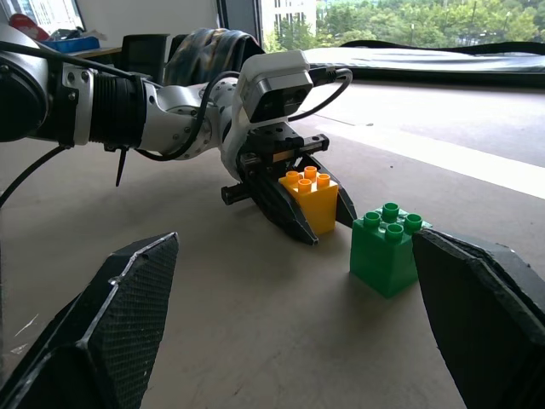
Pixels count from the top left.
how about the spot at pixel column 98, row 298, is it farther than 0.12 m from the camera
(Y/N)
N
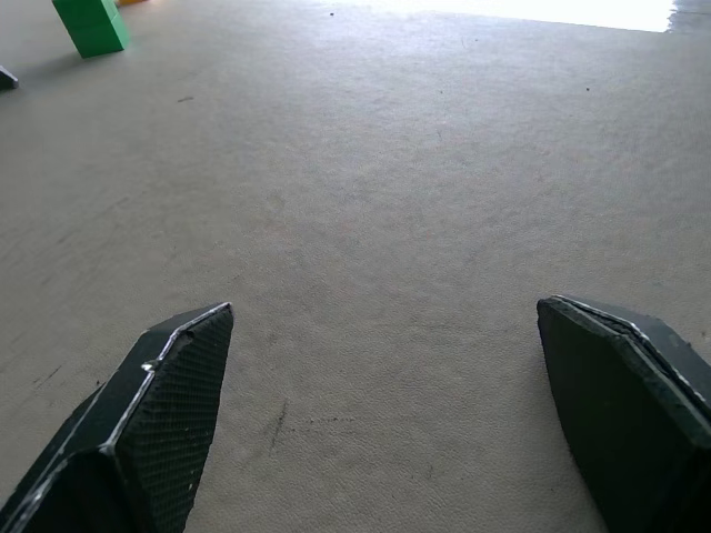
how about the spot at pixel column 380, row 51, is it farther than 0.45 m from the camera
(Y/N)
N
